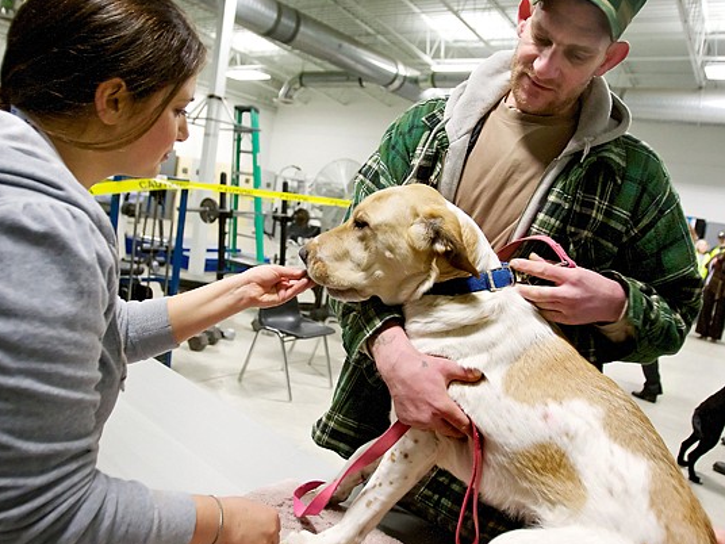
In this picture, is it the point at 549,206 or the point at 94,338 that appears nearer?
the point at 94,338

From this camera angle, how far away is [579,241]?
4.53ft

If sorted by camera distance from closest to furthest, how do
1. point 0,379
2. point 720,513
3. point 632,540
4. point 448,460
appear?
point 0,379
point 632,540
point 448,460
point 720,513

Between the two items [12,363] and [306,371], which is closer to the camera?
[12,363]

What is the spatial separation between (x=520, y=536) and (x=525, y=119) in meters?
0.99

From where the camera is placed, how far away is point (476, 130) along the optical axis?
146cm

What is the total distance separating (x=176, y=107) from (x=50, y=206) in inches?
13.5

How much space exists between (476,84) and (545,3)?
275 millimetres

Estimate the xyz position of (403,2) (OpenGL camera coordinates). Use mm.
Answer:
(769, 5007, -10151)

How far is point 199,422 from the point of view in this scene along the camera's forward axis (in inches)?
72.7

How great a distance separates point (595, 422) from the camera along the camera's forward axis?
3.62 ft

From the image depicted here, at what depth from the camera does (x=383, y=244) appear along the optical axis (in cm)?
138

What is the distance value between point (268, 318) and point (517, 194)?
3167 millimetres

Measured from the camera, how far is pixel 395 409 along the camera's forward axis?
4.09ft

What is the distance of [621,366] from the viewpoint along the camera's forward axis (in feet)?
23.5

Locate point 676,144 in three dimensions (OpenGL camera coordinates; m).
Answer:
(7.47, 3.03, -12.91)

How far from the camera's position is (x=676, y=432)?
484 centimetres

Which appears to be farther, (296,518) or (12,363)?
(296,518)

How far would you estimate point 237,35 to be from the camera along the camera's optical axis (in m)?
13.1

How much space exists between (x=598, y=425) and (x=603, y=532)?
0.65 ft

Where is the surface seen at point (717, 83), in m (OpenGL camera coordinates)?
(7.48, 3.97, -11.44)

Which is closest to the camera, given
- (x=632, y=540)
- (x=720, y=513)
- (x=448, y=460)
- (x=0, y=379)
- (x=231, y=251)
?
(x=0, y=379)

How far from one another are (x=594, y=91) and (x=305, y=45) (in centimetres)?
944
